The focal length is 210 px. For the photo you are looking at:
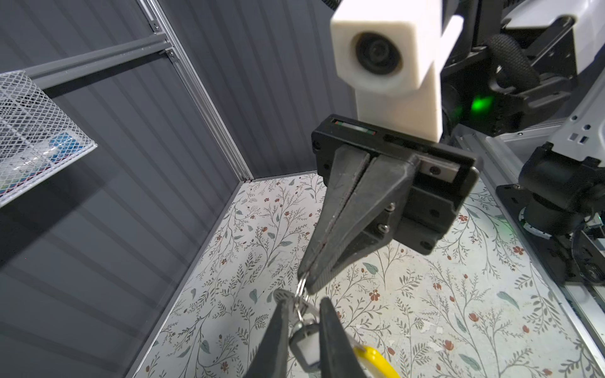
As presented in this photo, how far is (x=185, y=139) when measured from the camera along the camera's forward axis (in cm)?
63.2

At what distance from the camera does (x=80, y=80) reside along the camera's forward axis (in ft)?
1.356

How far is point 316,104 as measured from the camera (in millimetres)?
634

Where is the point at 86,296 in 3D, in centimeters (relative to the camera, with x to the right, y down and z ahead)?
(-40.2, 18.6, 39.3)

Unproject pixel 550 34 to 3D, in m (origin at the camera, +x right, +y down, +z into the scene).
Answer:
(0.189, -0.110, 0.161)

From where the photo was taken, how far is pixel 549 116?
0.173m

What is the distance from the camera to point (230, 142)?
2.540ft

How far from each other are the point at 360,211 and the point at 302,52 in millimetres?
562

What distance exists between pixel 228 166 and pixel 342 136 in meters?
0.736

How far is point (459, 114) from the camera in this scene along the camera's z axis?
19.3 cm

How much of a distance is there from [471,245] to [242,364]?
1.504 feet

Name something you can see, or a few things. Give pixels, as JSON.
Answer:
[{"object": "black-rimmed white tag", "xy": [306, 346]}]

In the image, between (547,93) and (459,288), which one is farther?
(459,288)

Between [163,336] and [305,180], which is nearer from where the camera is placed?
[163,336]

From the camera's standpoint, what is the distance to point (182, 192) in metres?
0.604

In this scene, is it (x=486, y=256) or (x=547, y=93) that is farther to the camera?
(x=486, y=256)

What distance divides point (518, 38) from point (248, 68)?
22.85 inches

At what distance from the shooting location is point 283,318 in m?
0.079
